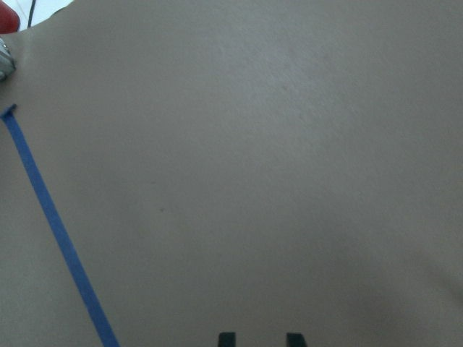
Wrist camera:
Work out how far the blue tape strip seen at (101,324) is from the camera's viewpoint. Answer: 22 centimeters.
